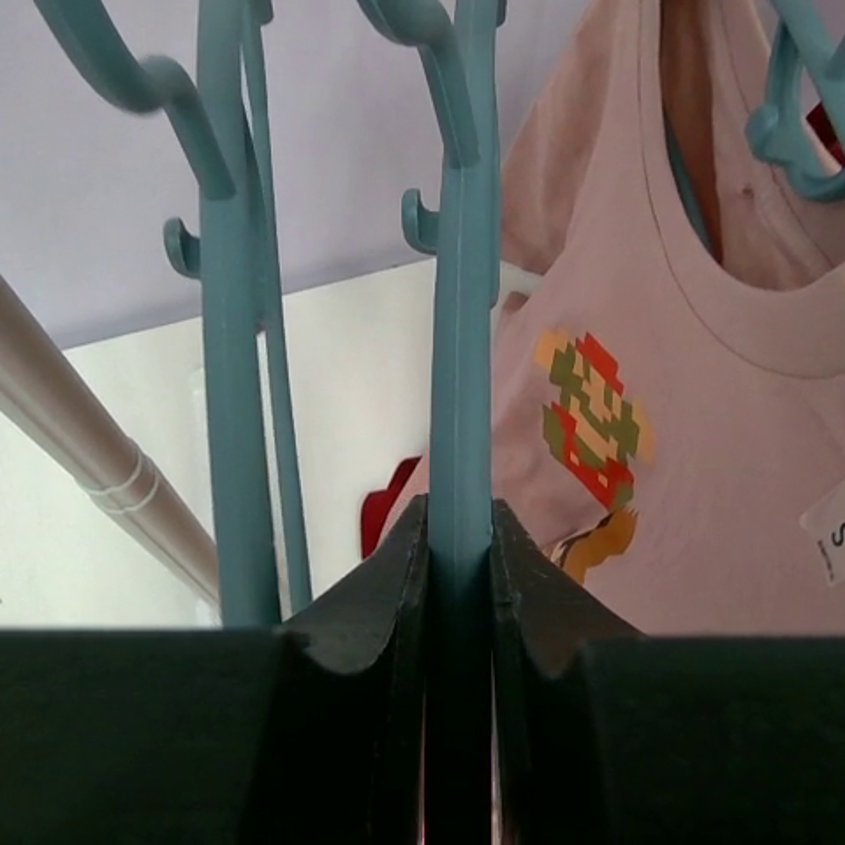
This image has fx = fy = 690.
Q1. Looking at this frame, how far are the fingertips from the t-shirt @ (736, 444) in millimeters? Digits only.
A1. 102

